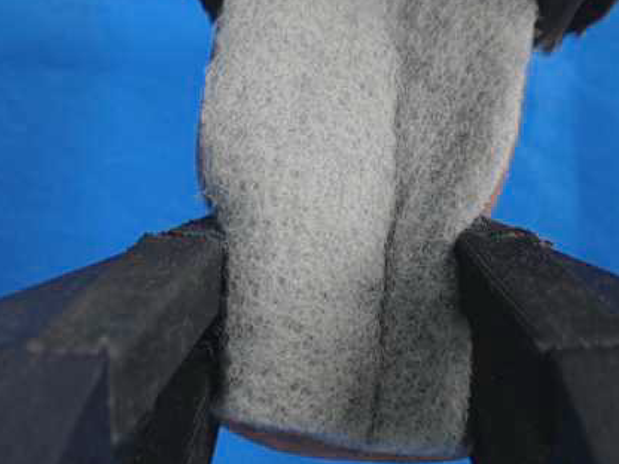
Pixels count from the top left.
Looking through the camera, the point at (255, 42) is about 133 millimeters away.
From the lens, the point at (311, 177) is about 131 millimeters away.
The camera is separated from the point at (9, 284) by 269 millimeters.
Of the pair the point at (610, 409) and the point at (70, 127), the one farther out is the point at (70, 127).
